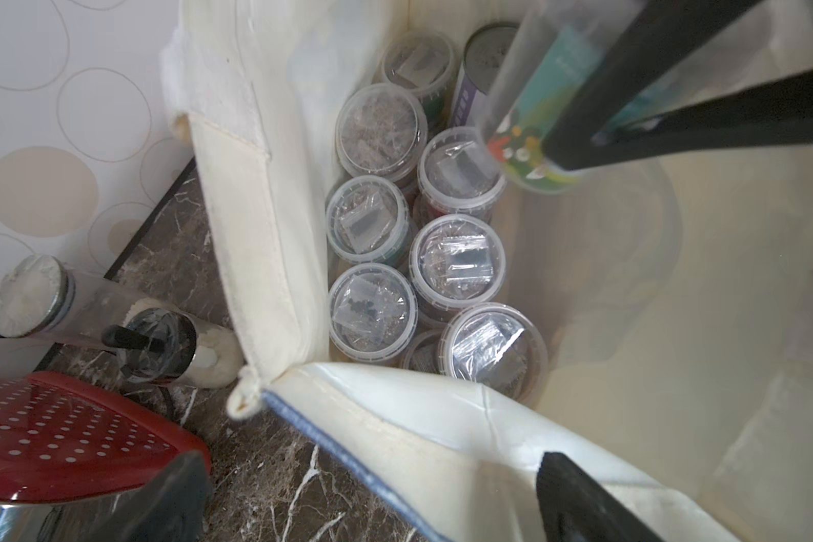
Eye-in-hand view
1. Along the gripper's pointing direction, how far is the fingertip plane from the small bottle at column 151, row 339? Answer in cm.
Estimated 18.1 centimetres.
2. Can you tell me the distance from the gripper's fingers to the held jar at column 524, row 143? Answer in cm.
About 11.2 centimetres straight-line.
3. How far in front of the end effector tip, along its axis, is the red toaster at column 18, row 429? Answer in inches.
4.7 inches from the fingertips.
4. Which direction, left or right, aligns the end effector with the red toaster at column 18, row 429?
Left.
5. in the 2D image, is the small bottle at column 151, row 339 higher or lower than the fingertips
In the 2D image, the small bottle at column 151, row 339 appears higher than the fingertips.
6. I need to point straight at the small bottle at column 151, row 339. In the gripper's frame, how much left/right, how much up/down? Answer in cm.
It's 19.3 centimetres left and 9.6 centimetres down in the gripper's frame.
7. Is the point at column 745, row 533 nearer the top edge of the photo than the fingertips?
No.
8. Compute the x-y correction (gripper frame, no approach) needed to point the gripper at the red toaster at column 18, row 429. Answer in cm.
The alignment correction needed for the red toaster at column 18, row 429 in the tool frame is 26.9 centimetres left and 12.9 centimetres down.
